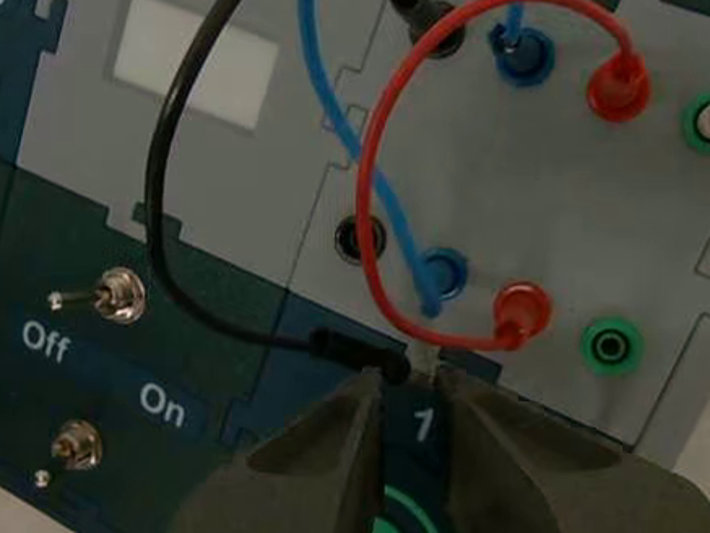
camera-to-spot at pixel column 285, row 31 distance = 18.2 cm
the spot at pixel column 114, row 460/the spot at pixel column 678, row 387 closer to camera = the spot at pixel column 678, row 387
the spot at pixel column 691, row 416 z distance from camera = 16.1 cm
